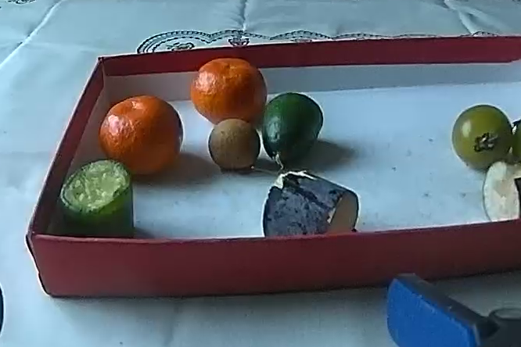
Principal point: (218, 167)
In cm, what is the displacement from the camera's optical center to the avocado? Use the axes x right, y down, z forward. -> (5.0, -0.6, 30.5)
